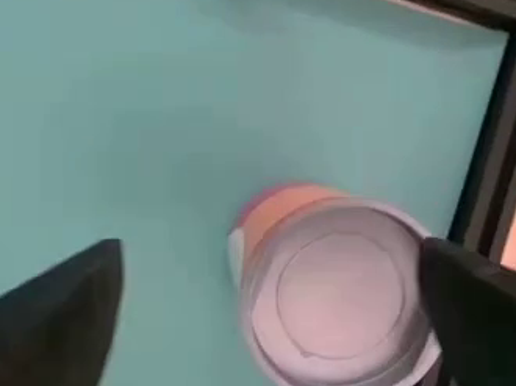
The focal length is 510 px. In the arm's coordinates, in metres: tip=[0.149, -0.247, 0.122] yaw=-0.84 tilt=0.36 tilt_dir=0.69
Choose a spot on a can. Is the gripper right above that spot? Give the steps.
Can: pixel (322, 244)
Spot straight below the gripper: (267, 242)
Offset right in the picture ~ 0.016 m
Offset up in the picture ~ -0.001 m
Picture right, in the arm's axes = (cos(yaw), sin(yaw)) = (cos(-0.84), sin(-0.84)) = (0.667, -0.745)
Picture up, in the arm's axes = (-sin(yaw), cos(yaw)) = (0.745, 0.667)
Move = offset right * picture right + offset up * picture up = 0.016 * (0.667, -0.745) + (-0.001) * (0.745, 0.667) = (0.010, -0.013) m
Goal = tip + move = (0.149, -0.247) + (0.010, -0.013) = (0.159, -0.260) m
Length of the move = sqrt(0.010**2 + (-0.013)**2) = 0.016 m
Lined up (within 0.02 m)? 0.016 < 0.02, so yes
